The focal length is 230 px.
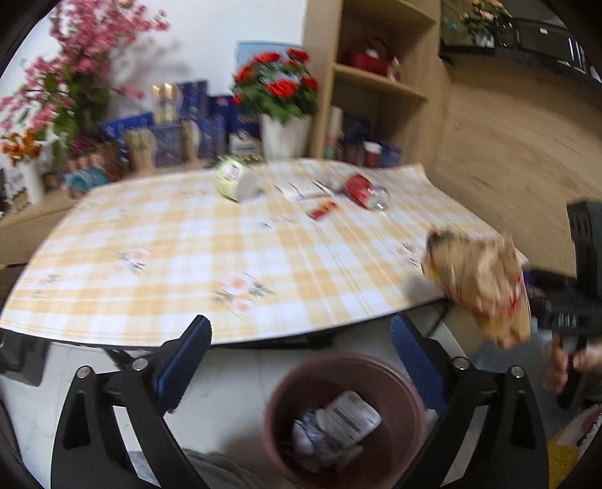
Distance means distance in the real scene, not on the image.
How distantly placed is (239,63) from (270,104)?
0.37m

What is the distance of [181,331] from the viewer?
20.9 cm

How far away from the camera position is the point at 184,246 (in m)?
0.32

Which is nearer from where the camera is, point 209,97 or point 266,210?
point 266,210

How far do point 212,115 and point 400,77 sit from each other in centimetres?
75.8

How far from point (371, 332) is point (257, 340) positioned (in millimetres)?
693

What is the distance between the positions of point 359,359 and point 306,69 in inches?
30.51

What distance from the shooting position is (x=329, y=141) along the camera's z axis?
72.7 cm

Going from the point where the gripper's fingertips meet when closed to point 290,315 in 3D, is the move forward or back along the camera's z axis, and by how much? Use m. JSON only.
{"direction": "forward", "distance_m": 0.116}

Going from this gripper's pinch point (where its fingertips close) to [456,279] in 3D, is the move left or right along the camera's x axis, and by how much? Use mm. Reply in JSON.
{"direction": "right", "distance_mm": 117}

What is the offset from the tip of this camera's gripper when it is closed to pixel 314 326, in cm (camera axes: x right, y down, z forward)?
(1.7, 4.6, 10.6)

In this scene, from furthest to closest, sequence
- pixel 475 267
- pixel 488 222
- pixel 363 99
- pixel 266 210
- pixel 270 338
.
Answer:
pixel 363 99 → pixel 488 222 → pixel 266 210 → pixel 270 338 → pixel 475 267

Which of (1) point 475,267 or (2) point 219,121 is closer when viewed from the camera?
(1) point 475,267

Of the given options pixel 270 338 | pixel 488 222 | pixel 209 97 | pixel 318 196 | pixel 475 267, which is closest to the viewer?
pixel 475 267

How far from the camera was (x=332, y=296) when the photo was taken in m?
0.28

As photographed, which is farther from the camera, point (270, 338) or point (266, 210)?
point (266, 210)

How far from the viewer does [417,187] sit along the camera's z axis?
27.42 inches

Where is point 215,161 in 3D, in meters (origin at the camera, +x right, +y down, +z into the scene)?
(-0.311, -0.331, 0.777)

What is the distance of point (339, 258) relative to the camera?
33.7 cm

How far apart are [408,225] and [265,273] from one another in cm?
32.3

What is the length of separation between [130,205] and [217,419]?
0.60 meters

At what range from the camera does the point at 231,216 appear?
405 mm

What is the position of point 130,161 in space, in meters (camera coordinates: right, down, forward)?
(-0.669, -0.352, 0.690)

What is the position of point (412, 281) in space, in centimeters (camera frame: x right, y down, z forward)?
(16.6, 4.6, 31.0)

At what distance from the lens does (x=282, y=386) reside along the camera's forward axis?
1.026ft

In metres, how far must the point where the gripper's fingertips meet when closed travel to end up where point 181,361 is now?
0.07

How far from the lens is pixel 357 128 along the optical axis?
944 mm
